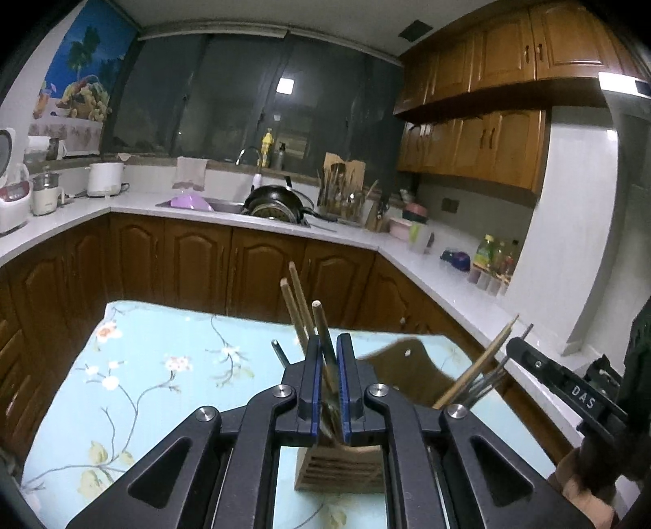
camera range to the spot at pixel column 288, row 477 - 0.21 m
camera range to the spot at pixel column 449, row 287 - 0.89 m
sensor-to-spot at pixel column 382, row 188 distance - 1.85 m
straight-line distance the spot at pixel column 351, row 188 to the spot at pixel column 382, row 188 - 0.32 m
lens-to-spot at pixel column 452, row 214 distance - 1.48 m
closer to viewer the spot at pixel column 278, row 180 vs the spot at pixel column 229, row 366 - the spot at pixel column 229, row 366
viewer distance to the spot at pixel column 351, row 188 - 1.68 m
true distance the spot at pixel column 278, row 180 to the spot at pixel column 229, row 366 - 1.49 m
